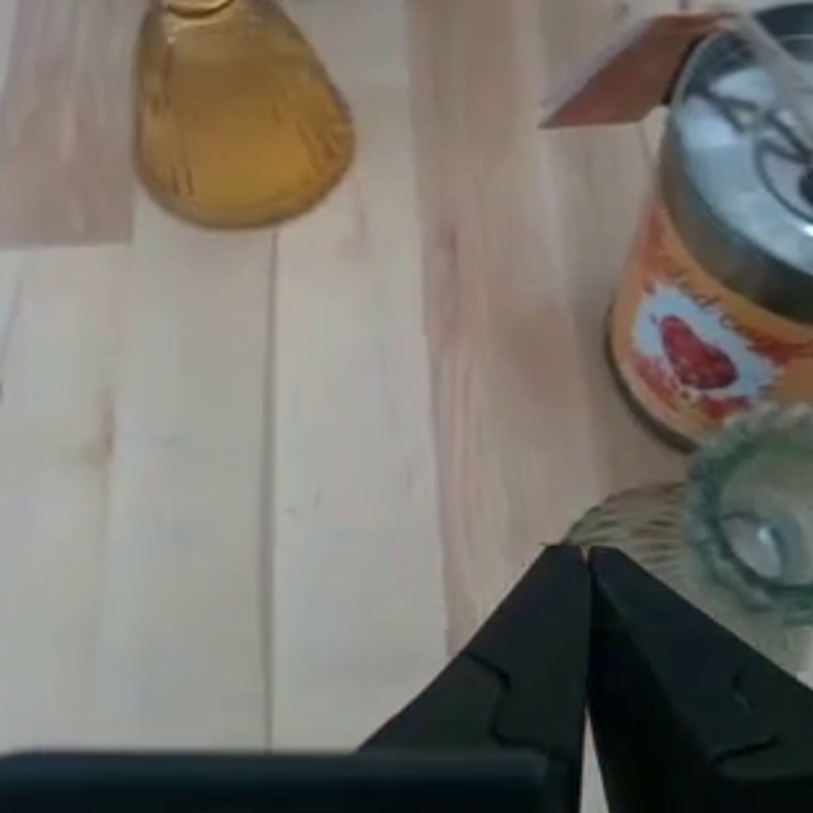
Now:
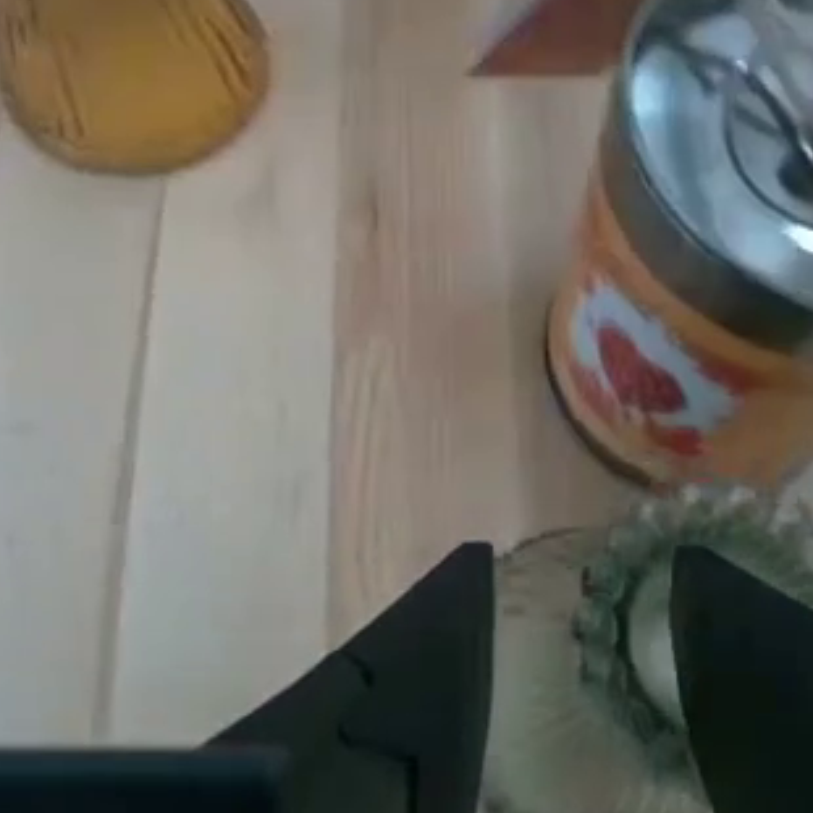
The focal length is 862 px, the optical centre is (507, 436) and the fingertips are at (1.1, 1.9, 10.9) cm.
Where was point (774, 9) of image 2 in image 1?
[787, 62]
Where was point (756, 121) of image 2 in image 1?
[779, 150]
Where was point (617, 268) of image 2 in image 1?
[676, 271]
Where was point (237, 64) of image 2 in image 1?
[331, 132]
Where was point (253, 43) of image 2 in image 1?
[341, 114]
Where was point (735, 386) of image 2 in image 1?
[778, 358]
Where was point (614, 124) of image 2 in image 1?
[671, 159]
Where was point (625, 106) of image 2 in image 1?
[678, 144]
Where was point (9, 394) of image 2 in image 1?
[166, 414]
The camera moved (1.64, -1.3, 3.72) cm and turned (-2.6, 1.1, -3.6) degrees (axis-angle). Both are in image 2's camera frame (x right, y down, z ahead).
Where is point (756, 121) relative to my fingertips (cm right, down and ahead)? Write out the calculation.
Same point in image 1: (779, 150)
Lens distortion: small
Without the rotation = (779, 150) rotated by (2.6, -1.1, 3.6) degrees = (784, 125)
Shift in x = 784 - 756 = 28 px
Pixels from centre = 784 - 507 = 277 px
Depth = (focal length * move right - pixels from centre * move ahead) / shift = (862 * 1.64 - 277 * 3.72) / 28 = (1413.68 - 1030.44) / 28 = 383.24 / 28 = 13.7 cm
Right of the camera = (x - centre x) * depth / focal length = (756 - 507) * 13.7 / 862 = 4.0 cm
Down from the camera = (y - centre y) * depth / focal length = (121 - 436) * 13.7 / 862 = -5.0 cm
Offset = (right, down, depth) - fingertips = (4.0, -5.0, 13.7) - (1.1, 1.9, 10.9) = (2.9, -6.9, 2.8) cm
Between the fingers? no
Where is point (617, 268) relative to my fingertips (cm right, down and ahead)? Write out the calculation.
Same point in image 1: (676, 271)
Lens distortion: small
Without the rotation = (676, 271) rotated by (2.6, -1.1, 3.6) degrees = (672, 241)
Shift in x = 672 - 617 = 55 px
Pixels from centre = 672 - 507 = 165 px
Depth = (focal length * move right - pixels from centre * move ahead) / shift = (862 * 1.64 - 165 * 3.72) / 55 = (1413.68 - 613.8) / 55 = 799.88 / 55 = 14.5 cm
Right of the camera = (x - centre x) * depth / focal length = (617 - 507) * 14.5 / 862 = 1.9 cm
Down from the camera = (y - centre y) * depth / focal length = (268 - 436) * 14.5 / 862 = -2.8 cm
Offset = (right, down, depth) - fingertips = (1.9, -2.8, 14.5) - (1.1, 1.9, 10.9) = (0.8, -4.7, 3.6) cm
Between the fingers? no
